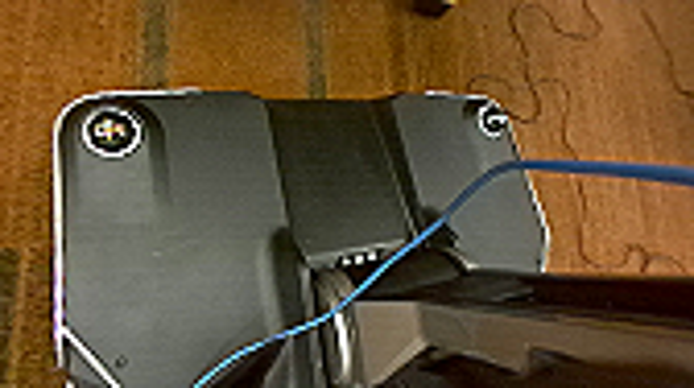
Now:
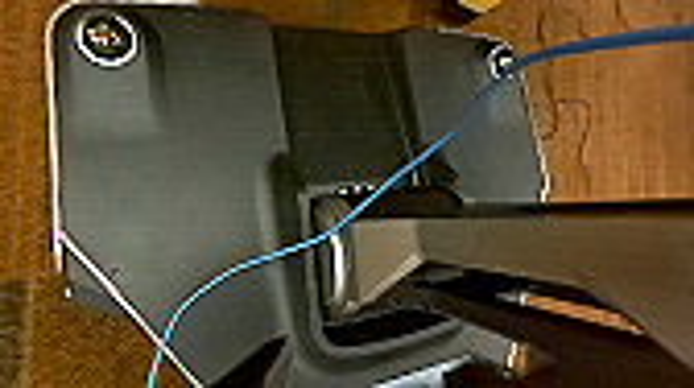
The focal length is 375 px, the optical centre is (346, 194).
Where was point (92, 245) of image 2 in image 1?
[95, 338]
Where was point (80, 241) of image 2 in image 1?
[82, 334]
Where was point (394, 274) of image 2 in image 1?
[400, 357]
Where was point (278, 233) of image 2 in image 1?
[282, 311]
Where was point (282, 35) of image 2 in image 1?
[278, 111]
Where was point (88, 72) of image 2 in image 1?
[94, 165]
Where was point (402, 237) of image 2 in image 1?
[405, 319]
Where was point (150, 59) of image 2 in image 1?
[153, 147]
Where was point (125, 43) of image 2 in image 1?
[129, 134]
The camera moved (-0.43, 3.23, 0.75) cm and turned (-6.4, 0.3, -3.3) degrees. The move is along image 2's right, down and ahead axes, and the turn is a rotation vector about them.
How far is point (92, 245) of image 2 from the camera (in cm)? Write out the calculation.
In image 1: (95, 338)
Lens distortion: small
Without the rotation = (95, 338) rotated by (6.4, -0.3, 3.3) degrees = (94, 278)
Shift in y = 278 - 245 = 33 px
Pixels from centre = 278 - 194 = 84 px
Depth = (focal length * move down - pixels from centre * move ahead) / shift = (375 * 3.23 - 84 * 0.75) / 33 = (1211.25 - 63) / 33 = 1148.25 / 33 = 34.8 cm
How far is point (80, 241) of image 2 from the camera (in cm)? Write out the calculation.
In image 1: (82, 334)
Lens distortion: small
Without the rotation = (82, 334) rotated by (6.4, -0.3, 3.3) degrees = (81, 274)
Shift in y = 274 - 241 = 33 px
Pixels from centre = 274 - 194 = 80 px
Depth = (focal length * move down - pixels from centre * move ahead) / shift = (375 * 3.23 - 80 * 0.75) / 33 = (1211.25 - 60) / 33 = 1151.25 / 33 = 34.9 cm
